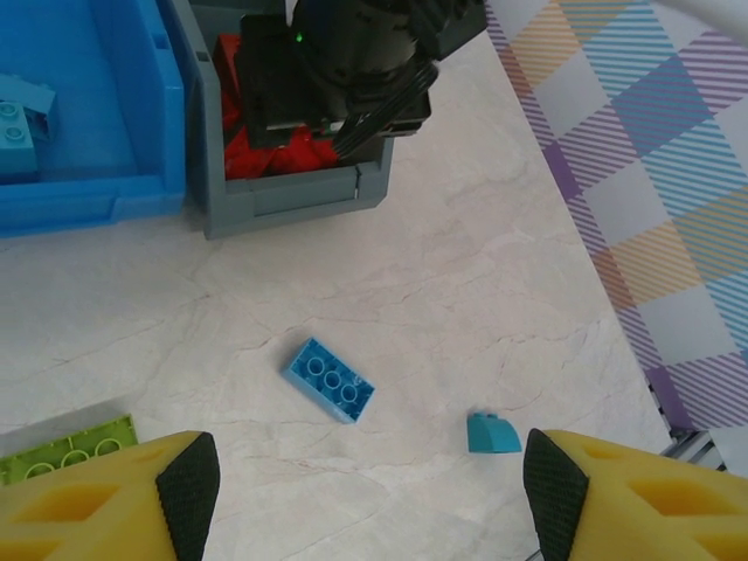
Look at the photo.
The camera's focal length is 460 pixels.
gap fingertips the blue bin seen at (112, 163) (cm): 32.5
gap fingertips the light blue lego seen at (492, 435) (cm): 31.9
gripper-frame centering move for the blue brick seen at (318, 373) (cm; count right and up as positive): [-3.6, -13.4]
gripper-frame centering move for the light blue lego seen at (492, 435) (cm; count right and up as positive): [10.4, -20.9]
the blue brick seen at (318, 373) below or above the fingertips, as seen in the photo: above
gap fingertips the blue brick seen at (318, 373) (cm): 24.5
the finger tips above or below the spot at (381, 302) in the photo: below
